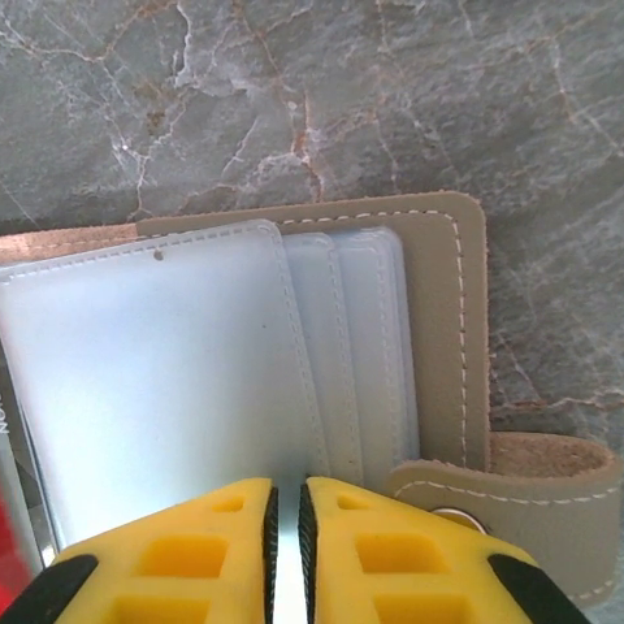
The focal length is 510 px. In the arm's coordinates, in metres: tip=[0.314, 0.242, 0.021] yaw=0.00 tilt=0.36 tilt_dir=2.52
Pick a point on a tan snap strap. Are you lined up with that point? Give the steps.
Tan snap strap: pixel (532, 488)
Where the gripper would land: (292, 498)
Offset right in the image ≈ 0.038 m
Offset up in the image ≈ 0.017 m
Image right, in the arm's axes = (cos(yaw), sin(yaw)) = (cos(0.00), sin(0.00)) = (1.000, 0.000)
Image up, in the arm's axes = (-sin(yaw), cos(yaw)) = (0.000, 1.000)
Move = offset right × image right + offset up × image up = 0.038 × (1.000, 0.000) + 0.017 × (0.000, 1.000) = (0.038, 0.017) m
Goal = tip + move = (0.314, 0.242) + (0.038, 0.017) = (0.352, 0.259) m
Length of the move = √(0.038² + 0.017²) = 0.042 m
Lined up (within 0.02 m)? 0.042 ≥ 0.02, so no
